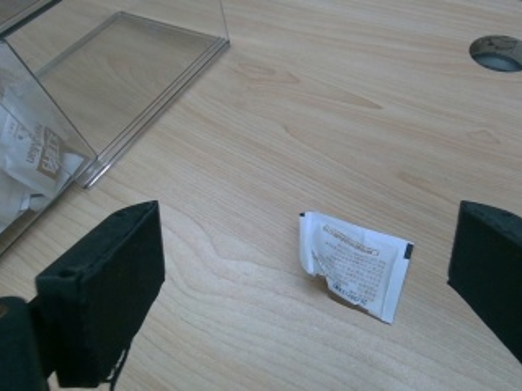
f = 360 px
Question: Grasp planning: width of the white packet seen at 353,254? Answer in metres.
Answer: About 0.059 m.

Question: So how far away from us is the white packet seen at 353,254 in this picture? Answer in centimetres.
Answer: Approximately 20.2 cm.

